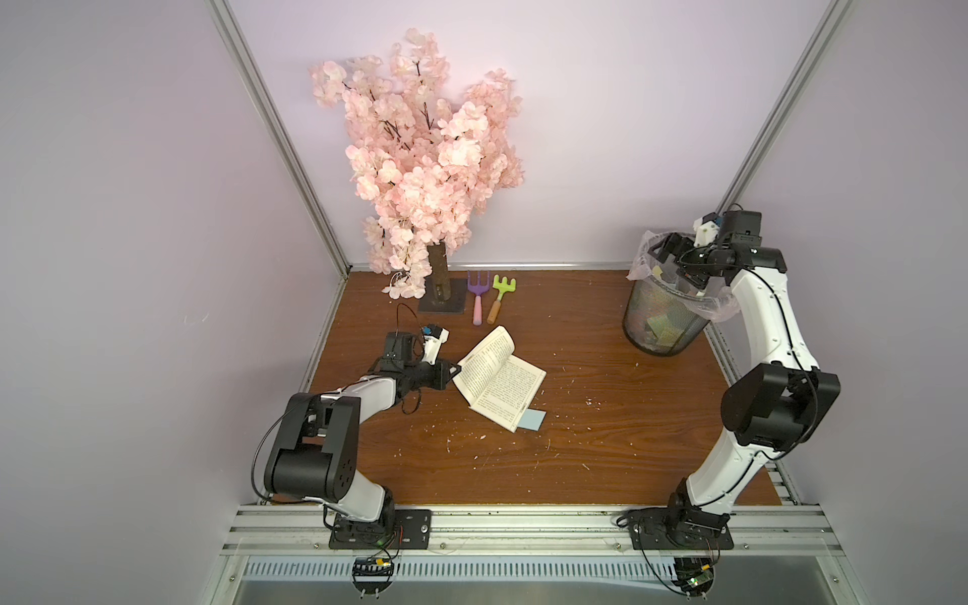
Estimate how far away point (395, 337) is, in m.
0.76
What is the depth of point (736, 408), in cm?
51.7
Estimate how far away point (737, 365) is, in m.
1.05
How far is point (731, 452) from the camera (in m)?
0.55
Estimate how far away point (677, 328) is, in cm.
91.3
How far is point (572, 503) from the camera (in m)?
0.78
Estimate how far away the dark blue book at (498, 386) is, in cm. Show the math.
Real size ≈ 19.2 cm
Edges: (470, 409), (525, 362)
Size in pixels = √((525 − 470)² + (409 − 362)²) = 72 px
Focal length ≈ 370 px
Depth = focal length × real size ÷ size in pixels = 370 × 19.2 ÷ 72 = 98.7 cm
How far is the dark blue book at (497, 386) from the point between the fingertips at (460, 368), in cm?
10.9
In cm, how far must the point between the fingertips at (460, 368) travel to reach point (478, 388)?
6.9
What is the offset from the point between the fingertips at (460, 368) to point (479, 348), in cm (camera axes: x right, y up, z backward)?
4.7, 4.9, -1.6
